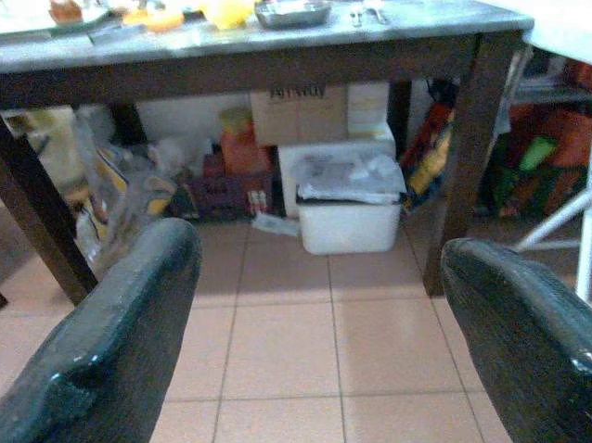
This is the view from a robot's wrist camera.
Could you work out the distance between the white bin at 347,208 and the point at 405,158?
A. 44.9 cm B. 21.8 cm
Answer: A. 44.9 cm
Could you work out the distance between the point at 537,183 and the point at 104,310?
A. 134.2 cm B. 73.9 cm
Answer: A. 134.2 cm
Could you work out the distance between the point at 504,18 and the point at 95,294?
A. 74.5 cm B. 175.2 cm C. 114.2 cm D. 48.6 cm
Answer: A. 74.5 cm
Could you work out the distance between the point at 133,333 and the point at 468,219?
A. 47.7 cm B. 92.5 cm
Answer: B. 92.5 cm
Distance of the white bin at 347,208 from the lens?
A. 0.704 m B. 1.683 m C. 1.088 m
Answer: C. 1.088 m
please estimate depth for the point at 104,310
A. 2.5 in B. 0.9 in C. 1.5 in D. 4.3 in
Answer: A. 2.5 in
